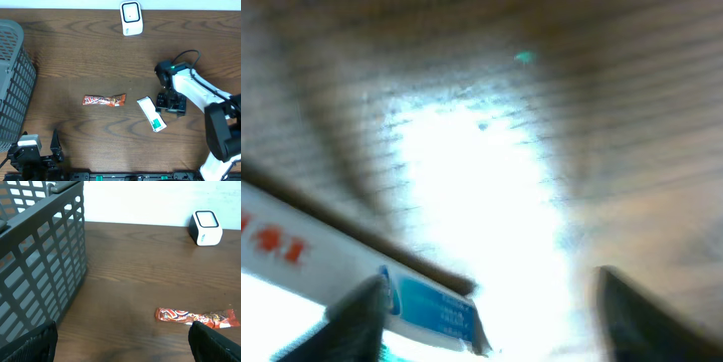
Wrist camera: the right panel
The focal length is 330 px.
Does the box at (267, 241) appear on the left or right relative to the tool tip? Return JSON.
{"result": "left"}
